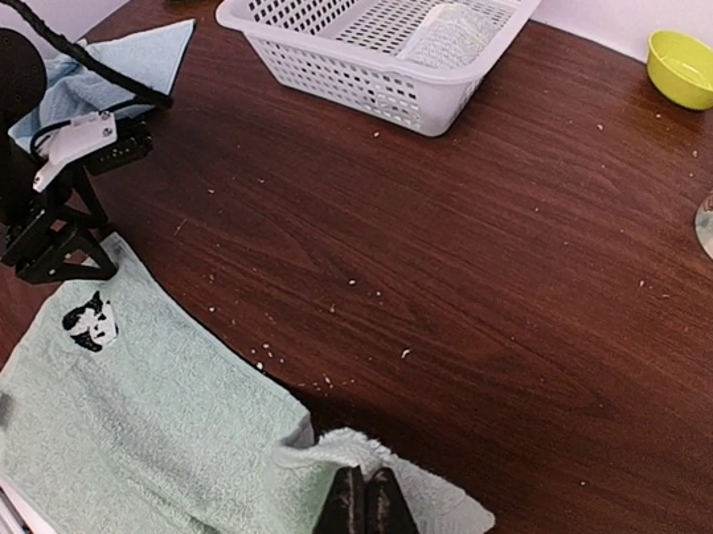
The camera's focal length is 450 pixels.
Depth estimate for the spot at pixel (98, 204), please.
Depth: 36.1 centimetres.
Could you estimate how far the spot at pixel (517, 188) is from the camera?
35.8 centimetres, roughly.
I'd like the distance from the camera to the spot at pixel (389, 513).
About 7.3 centimetres from the camera.
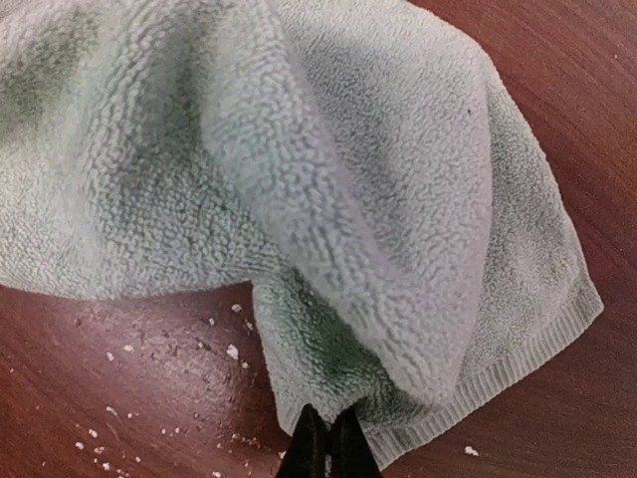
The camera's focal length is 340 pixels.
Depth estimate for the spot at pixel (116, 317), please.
Depth: 10.5 centimetres.
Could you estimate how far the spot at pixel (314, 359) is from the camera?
9.2 centimetres, roughly.
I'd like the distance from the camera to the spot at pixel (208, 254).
About 9.8 centimetres from the camera.
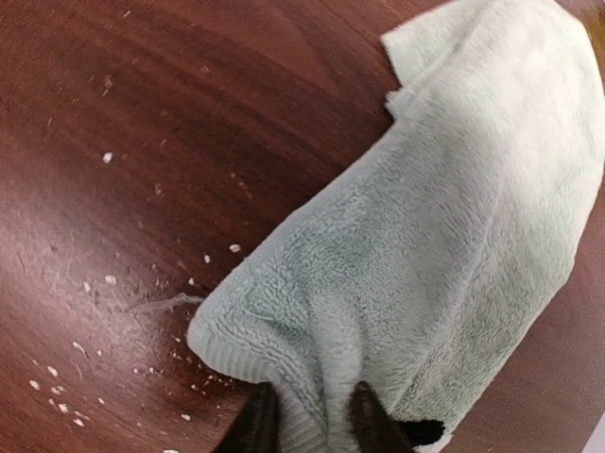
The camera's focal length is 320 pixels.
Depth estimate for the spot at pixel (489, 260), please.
Depth: 12.1 centimetres.
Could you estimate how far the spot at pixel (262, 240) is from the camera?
10.9 centimetres, roughly.
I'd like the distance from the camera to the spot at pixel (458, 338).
About 11.7 centimetres from the camera.
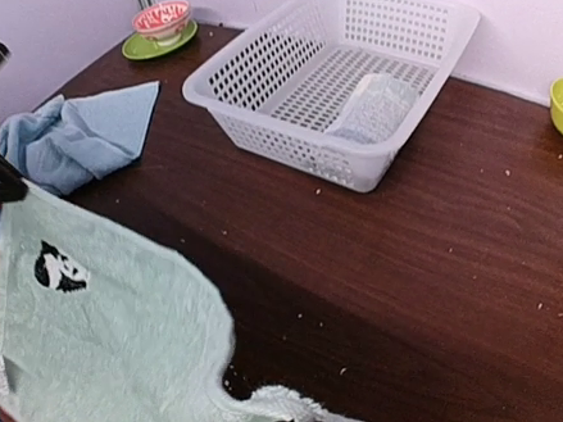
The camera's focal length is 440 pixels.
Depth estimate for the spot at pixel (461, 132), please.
Depth: 51.3 centimetres.
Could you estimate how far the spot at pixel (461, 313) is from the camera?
36.6 centimetres, roughly.
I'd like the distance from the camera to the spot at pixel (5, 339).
About 37.0 centimetres from the camera.
